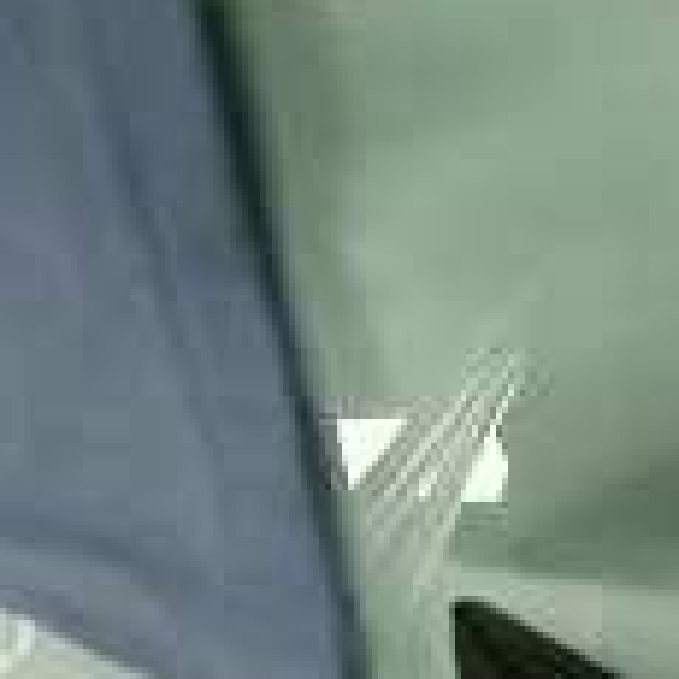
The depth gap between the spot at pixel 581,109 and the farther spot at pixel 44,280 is 2.2 inches.
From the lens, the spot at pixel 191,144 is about 6.5 inches away.
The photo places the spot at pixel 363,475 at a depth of 7.4 inches.
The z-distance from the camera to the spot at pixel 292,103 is 6.1 inches.
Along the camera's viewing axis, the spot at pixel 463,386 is 6.7 inches out.
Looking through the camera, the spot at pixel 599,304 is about 6.0 inches away.
